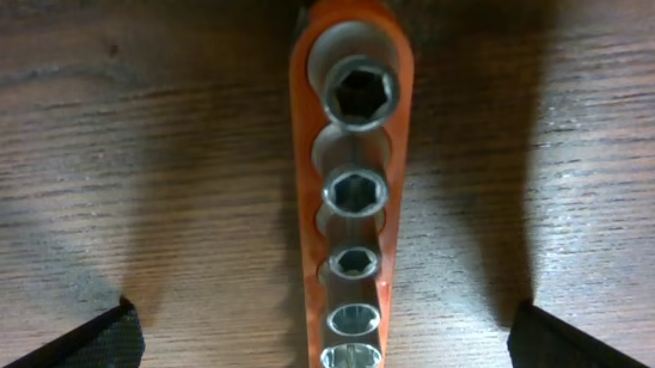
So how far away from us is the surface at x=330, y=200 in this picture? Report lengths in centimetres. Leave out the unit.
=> 5.5
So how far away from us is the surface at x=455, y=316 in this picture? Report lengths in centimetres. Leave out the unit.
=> 9.8
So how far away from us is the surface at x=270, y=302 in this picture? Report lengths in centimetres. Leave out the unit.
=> 9.4
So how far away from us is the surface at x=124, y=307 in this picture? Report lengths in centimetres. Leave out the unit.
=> 9.0
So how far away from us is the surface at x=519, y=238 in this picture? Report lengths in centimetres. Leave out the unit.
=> 8.3
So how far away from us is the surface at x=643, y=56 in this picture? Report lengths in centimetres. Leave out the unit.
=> 6.2
